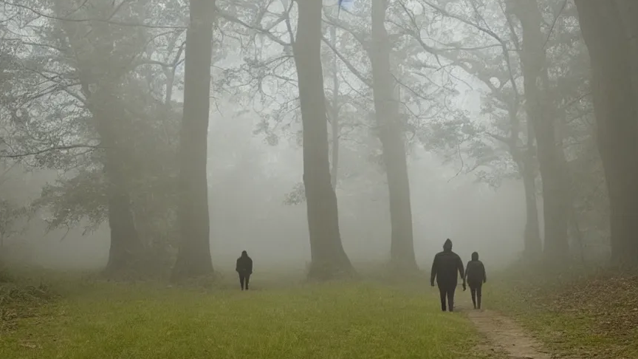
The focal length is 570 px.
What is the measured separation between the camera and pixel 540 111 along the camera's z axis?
84.9 feet

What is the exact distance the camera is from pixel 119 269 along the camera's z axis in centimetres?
2374

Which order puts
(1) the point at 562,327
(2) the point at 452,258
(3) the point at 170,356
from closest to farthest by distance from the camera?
(3) the point at 170,356 → (1) the point at 562,327 → (2) the point at 452,258

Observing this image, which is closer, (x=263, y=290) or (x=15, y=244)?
(x=263, y=290)

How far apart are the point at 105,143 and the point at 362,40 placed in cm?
1280

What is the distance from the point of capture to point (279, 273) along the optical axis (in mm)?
27587

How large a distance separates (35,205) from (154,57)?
14426 millimetres

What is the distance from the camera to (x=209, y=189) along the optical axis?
60.3 metres

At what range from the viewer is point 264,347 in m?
8.12

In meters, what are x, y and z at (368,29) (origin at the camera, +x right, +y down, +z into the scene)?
(2.69, -8.11, 31.04)

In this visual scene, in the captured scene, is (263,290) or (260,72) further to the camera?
(260,72)

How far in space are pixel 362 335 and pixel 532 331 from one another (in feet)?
11.2

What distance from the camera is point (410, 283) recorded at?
2167cm

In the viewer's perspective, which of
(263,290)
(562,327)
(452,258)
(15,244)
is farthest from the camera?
(15,244)

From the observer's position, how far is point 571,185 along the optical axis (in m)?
26.1

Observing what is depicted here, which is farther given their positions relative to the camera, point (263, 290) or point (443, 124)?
point (443, 124)

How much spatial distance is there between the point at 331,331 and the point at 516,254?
110 feet

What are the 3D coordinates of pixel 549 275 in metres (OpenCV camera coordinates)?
(8.38, 3.49, 20.88)

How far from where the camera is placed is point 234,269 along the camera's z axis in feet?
105

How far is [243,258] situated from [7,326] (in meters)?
8.45

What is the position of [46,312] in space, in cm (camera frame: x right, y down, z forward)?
(-576, 280, 1188)

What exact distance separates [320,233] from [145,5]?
1483cm

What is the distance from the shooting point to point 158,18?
89.4ft
